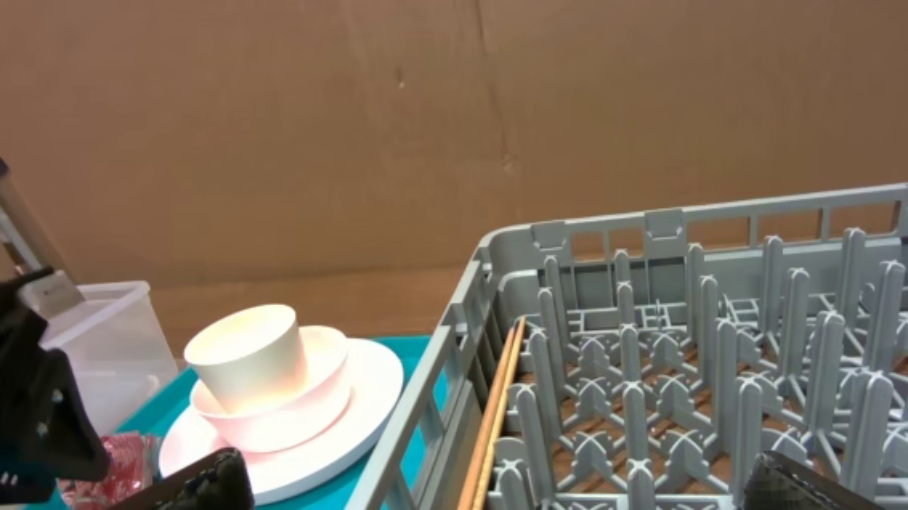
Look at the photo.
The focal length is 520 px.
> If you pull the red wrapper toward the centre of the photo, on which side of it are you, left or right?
Right.
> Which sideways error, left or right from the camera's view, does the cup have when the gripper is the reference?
Left.
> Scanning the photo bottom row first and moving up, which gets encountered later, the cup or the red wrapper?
The cup.
